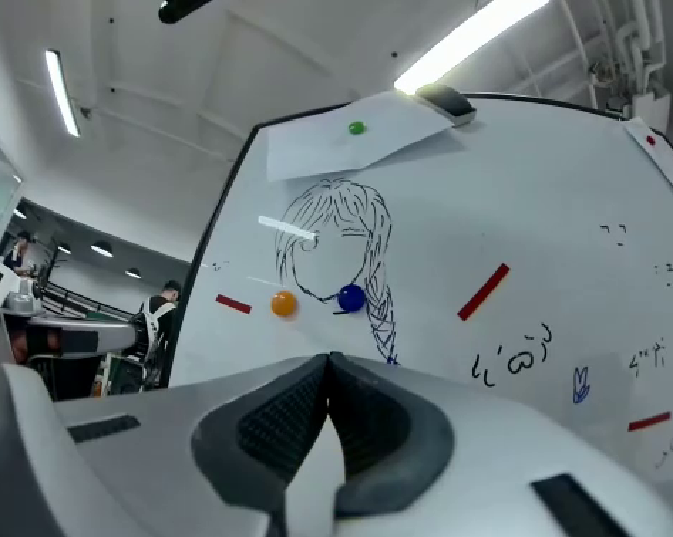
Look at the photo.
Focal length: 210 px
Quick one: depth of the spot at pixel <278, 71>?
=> From the viewpoint of this photo, the spot at pixel <278, 71> is 1.747 m away.
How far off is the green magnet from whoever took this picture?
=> The green magnet appears at a camera distance of 0.334 m.
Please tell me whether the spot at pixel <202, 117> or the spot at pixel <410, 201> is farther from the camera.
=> Of the spot at pixel <202, 117> and the spot at pixel <410, 201>, the one with the larger depth is the spot at pixel <202, 117>.
